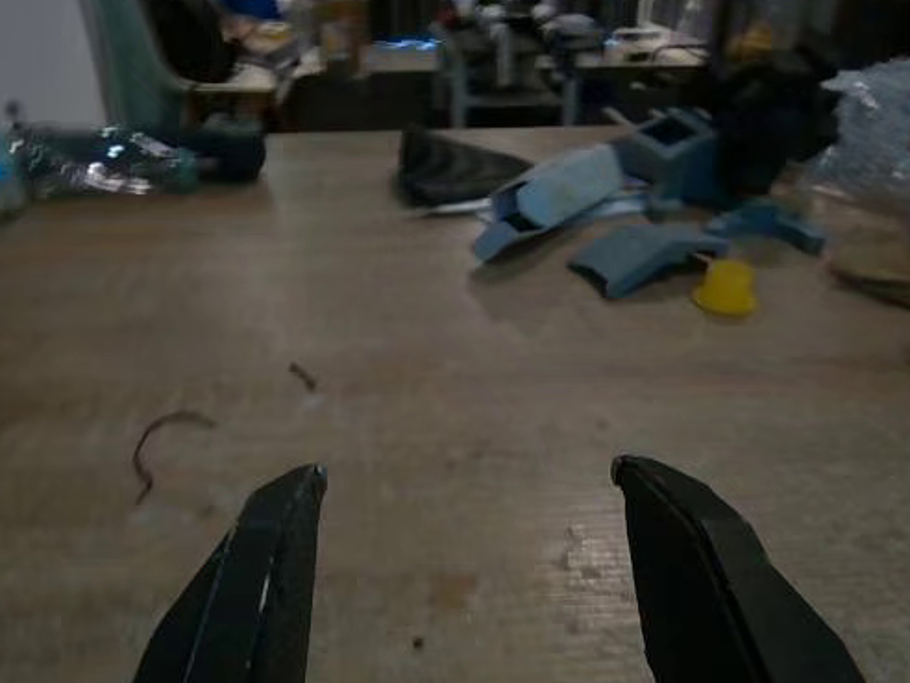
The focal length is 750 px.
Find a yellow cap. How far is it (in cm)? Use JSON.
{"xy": [725, 289], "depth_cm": 34.7}
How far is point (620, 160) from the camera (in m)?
0.500
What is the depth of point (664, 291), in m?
0.364
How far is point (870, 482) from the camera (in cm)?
23.7
